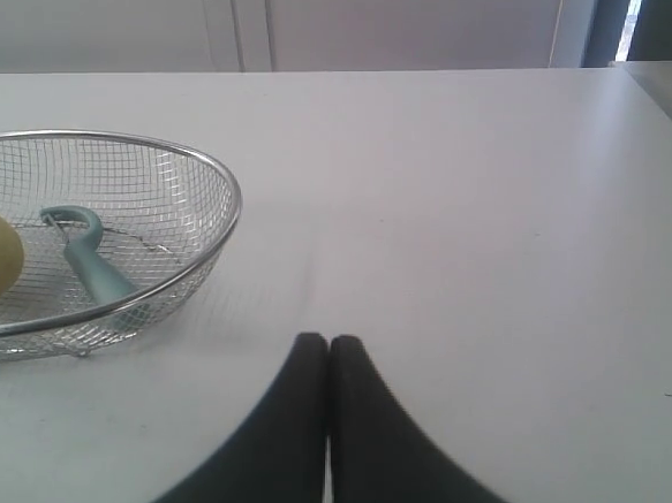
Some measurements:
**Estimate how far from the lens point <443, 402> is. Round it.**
Approx. 0.31 m

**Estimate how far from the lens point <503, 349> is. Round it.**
Approx. 0.34 m

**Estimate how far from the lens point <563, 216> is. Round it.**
Approx. 0.43 m

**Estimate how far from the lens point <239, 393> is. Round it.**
Approx. 0.32 m

